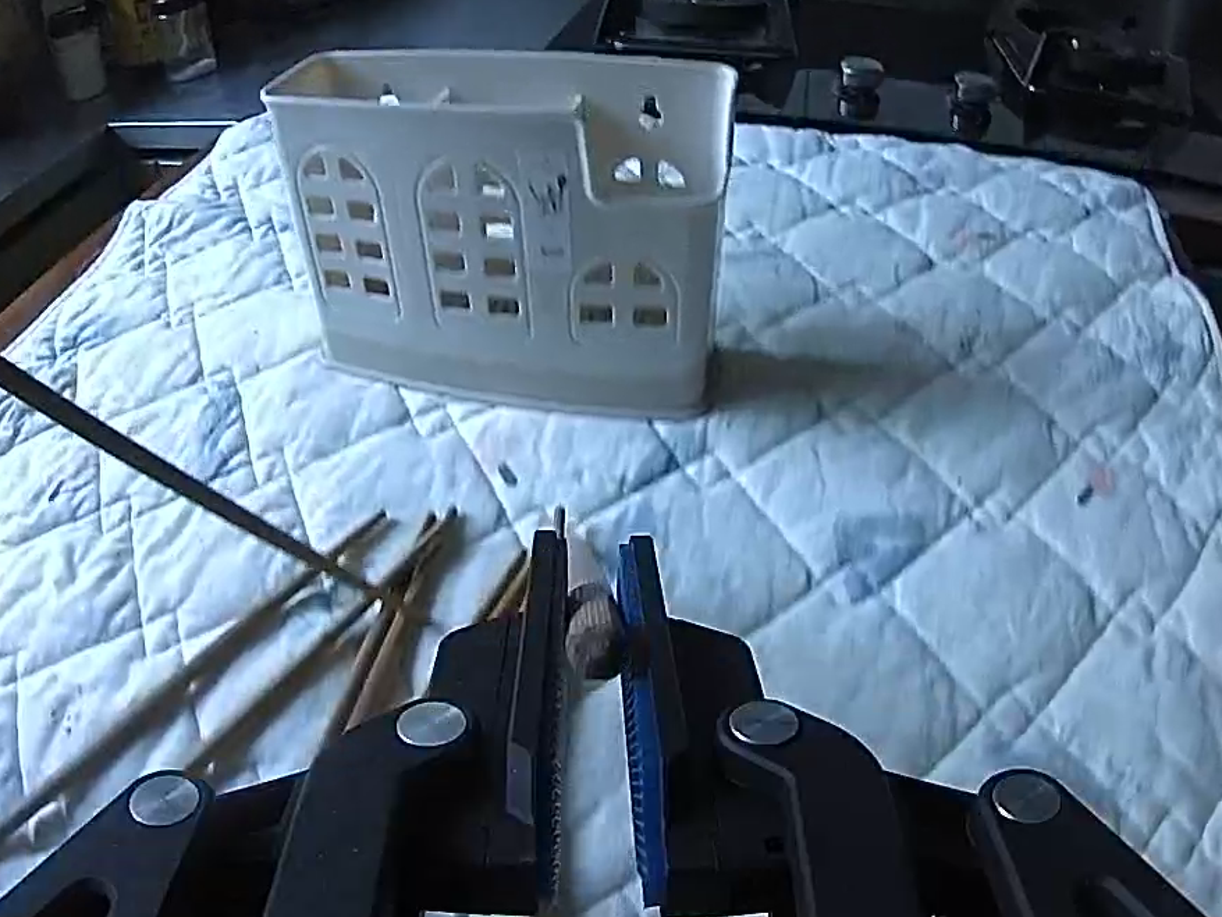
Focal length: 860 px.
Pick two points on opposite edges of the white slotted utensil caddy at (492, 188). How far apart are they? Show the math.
True size ~ 15.6 cm
Edge pixels: (477, 399), (502, 52)
Apparent size = sqrt((502 - 477)**2 + (399 - 52)**2) = 348 px
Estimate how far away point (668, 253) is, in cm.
33.1
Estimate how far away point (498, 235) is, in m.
0.34
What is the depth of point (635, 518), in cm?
33.2
